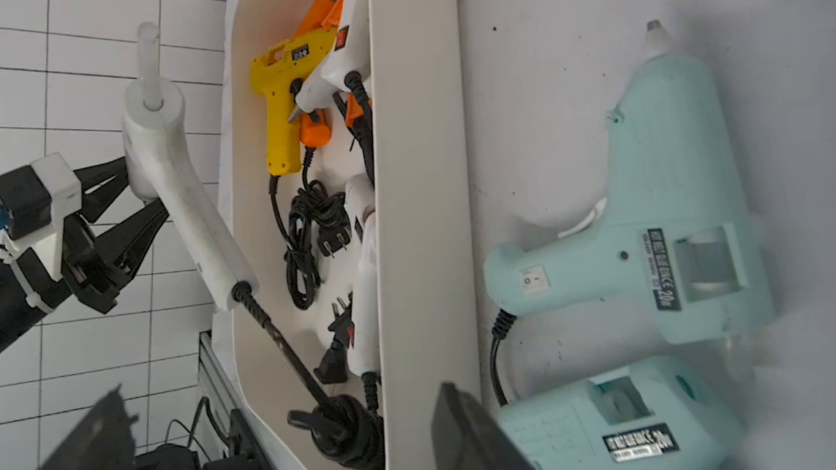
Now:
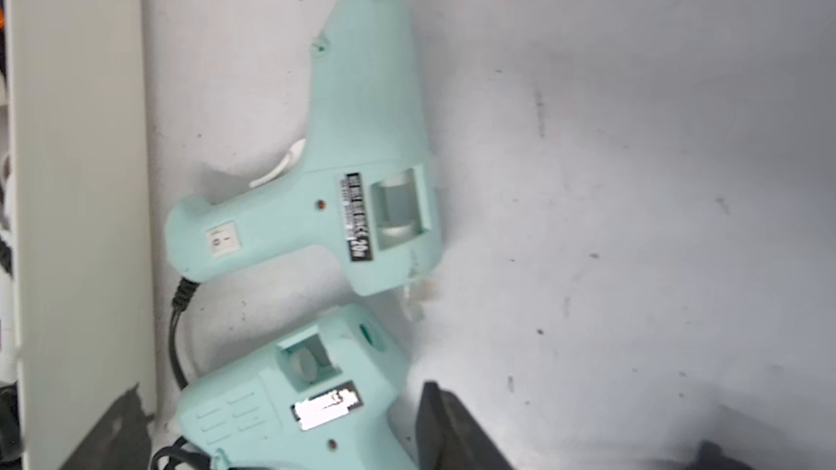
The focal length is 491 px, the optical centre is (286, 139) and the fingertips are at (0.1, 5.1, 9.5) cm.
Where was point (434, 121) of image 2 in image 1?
[755, 183]
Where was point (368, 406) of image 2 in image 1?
[686, 453]
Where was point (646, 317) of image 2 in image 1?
out of view
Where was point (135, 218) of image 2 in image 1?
[461, 259]
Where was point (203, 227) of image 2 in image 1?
[516, 268]
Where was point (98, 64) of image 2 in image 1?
[430, 140]
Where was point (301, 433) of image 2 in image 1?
[615, 465]
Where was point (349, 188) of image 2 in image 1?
[651, 242]
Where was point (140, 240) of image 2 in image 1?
[466, 278]
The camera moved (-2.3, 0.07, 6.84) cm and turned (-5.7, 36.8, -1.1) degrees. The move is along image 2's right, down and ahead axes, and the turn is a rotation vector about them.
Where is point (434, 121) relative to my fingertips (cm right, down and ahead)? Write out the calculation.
In image 1: (755, 183)
Lens distortion: small
Without the rotation = (755, 183) rotated by (5.7, -36.8, 1.1) degrees = (344, 131)
Parallax in x = 344 - 434 = -90 px
Pixels from centre = 344 - 286 = 58 px
Depth = (focal length * move right - pixels from centre * move ahead) / parallax = (491 * (-2.3) - 58 * 6.84) / (-90) = (-1129.3 - 396.72) / (-90) = -1526.02 / (-90) = 17.0 cm
Right of the camera = (x - centre x) * depth / focal length = (434 - 286) * 17.0 / 491 = 5.1 cm
Down from the camera = (y - centre y) * depth / focal length = (121 - 139) * 17.0 / 491 = -0.6 cm
From the fingertips = (right, down, depth) - fingertips = (5.1, -0.6, 17.0) - (0.1, 5.1, 9.5) = (5.0, -5.7, 7.5) cm
Would the fingertips close on that exact spot? no
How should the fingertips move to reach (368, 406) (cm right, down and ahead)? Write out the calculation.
In image 1: (686, 453)
Lens distortion: small
Without the rotation = (686, 453) rotated by (5.7, -36.8, 1.1) degrees = (295, 332)
Parallax in y = 332 - 406 = -74 px
Pixels from centre = 332 - 139 = 193 px
Depth = (focal length * move down - pixels from centre * move ahead) / parallax = (491 * 0.07 - 193 * 6.84) / (-74) = (34.37 - 1320.12) / (-74) = -1285.75 / (-74) = 17.4 cm
Right of the camera ~ 2.9 cm
Down from the camera ~ 8.8 cm
From the fingertips = (right, down, depth) - fingertips = (2.9, 8.8, 17.4) - (0.1, 5.1, 9.5) = (2.8, 3.7, 7.9) cm
Would the fingertips close on that exact spot? no
